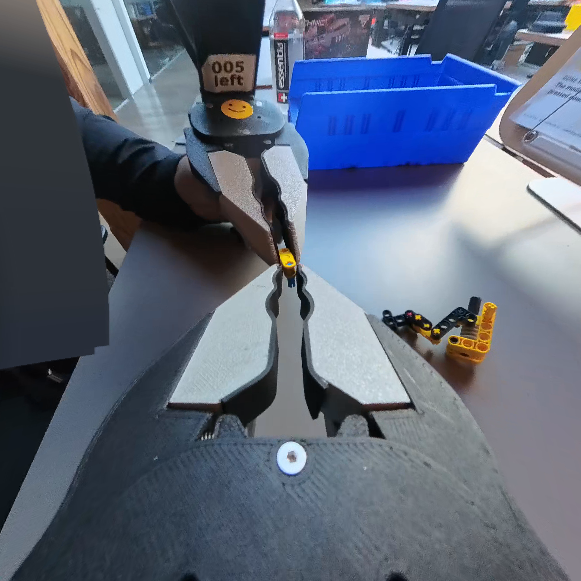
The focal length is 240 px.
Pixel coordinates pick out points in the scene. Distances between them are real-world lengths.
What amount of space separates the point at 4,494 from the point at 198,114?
0.322 meters

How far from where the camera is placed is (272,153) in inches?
7.32

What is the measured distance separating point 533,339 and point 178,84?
18.110 feet

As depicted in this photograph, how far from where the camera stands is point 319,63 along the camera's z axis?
0.438m

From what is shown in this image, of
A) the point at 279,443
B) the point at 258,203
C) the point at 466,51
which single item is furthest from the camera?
the point at 466,51

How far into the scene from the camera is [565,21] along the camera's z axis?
57.70 inches

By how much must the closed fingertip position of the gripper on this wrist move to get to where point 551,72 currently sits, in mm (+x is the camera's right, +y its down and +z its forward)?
(296, -233, 123)

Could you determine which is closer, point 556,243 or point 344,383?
point 344,383

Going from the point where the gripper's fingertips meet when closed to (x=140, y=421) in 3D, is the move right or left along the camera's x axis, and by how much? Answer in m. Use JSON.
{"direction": "left", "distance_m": 0.036}

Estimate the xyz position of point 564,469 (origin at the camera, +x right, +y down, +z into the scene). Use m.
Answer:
(0.166, 0.108, 0.147)

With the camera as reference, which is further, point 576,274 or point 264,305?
point 576,274

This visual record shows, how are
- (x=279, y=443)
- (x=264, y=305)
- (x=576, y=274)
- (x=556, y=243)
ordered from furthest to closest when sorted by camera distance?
(x=556, y=243) → (x=576, y=274) → (x=264, y=305) → (x=279, y=443)

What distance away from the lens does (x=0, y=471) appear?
185mm

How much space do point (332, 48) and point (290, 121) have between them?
0.502 m

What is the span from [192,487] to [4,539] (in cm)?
19.3

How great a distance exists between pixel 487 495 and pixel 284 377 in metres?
0.148

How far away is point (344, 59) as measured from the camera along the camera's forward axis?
435mm

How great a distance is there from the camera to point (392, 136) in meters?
0.356

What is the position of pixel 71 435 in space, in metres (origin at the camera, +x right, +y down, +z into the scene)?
(-0.149, 0.099, 0.166)

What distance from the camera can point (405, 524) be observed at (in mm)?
41

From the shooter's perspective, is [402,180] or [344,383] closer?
[344,383]

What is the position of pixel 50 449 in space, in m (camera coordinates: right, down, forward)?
(-0.159, 0.105, 0.161)

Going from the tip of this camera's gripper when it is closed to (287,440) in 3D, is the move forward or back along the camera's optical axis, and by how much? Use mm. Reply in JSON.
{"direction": "back", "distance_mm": 100}

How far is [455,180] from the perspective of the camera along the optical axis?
14.37 inches

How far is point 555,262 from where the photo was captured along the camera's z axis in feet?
0.839

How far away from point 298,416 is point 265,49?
1.268m

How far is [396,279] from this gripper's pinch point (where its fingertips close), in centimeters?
14.3
